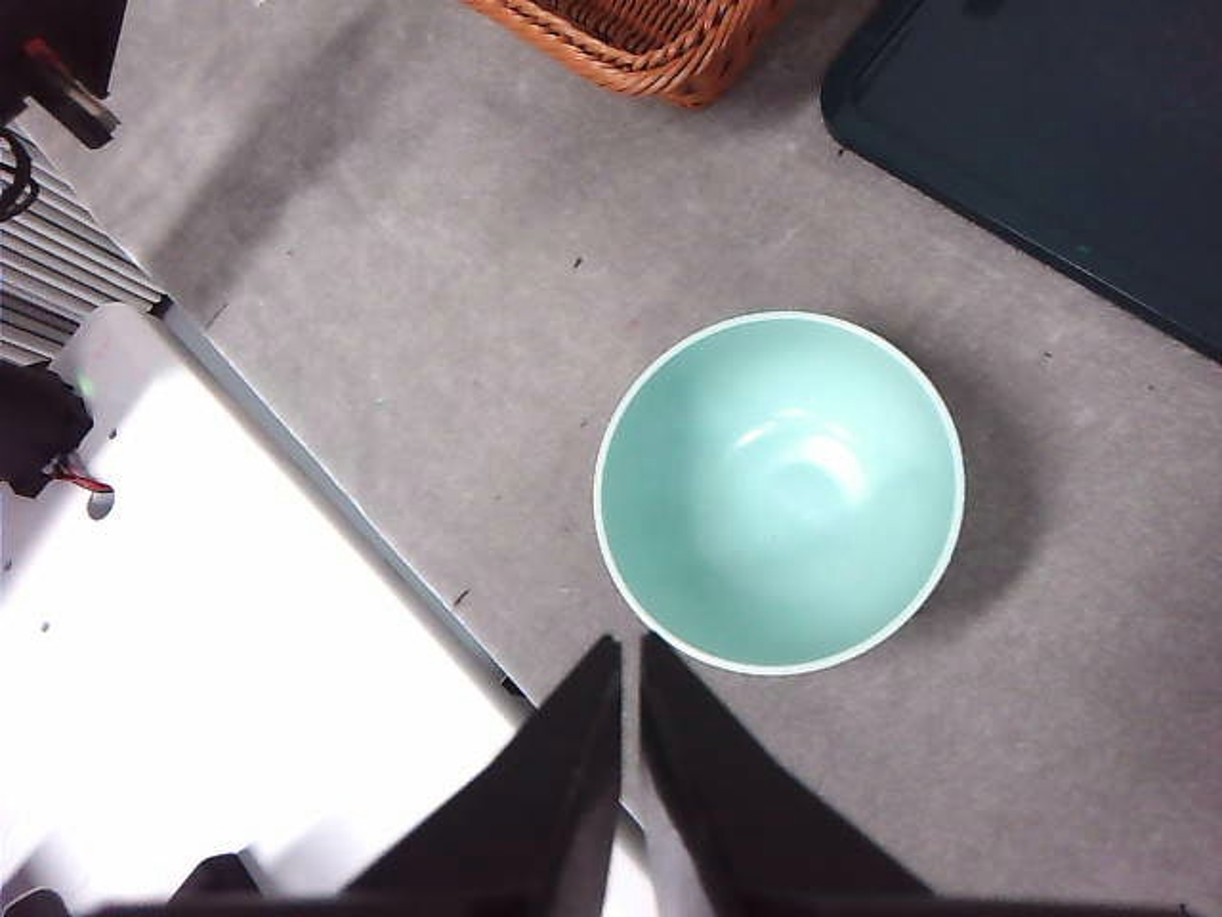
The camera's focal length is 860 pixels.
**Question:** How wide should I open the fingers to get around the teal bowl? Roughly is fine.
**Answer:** 119 millimetres.

